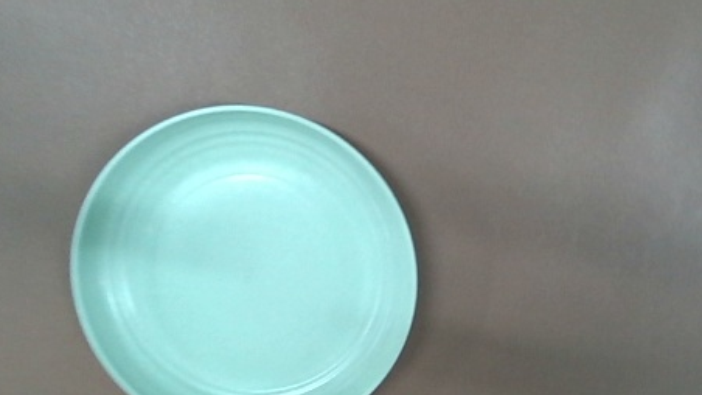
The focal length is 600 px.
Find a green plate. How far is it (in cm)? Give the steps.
Position in the image: (246, 263)
Endpoints: (72, 273), (415, 273)
Apparent size = 415 - 72 = 343 px
Real size ≈ 19.9 cm
Depth = focal length · real size / apparent size = 600 · 19.9 / 343 = 34.8 cm
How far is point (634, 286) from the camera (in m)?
0.376
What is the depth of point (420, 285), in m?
0.375
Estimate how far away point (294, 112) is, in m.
0.354
